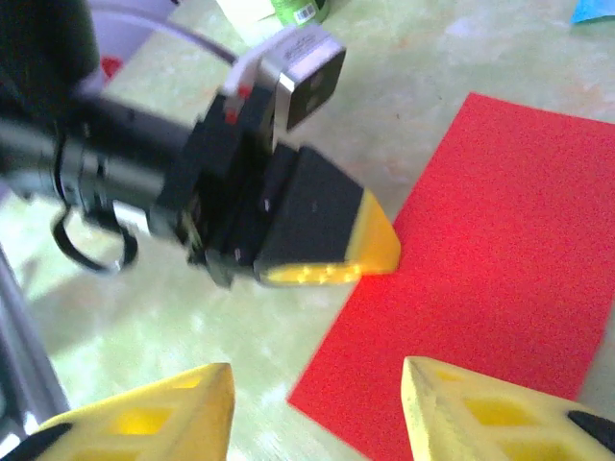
sideways alignment to the red paper located at (501, 288) = 4 in right
fingers-to-green bottle vertical offset, tool frame = 4 in up
